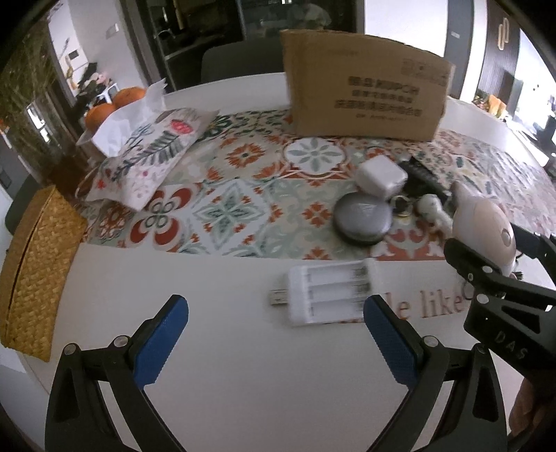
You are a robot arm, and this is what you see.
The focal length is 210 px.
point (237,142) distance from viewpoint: 0.295m
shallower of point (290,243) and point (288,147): point (290,243)
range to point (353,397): 0.121m
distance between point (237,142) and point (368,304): 0.283m
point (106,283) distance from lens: 0.193m
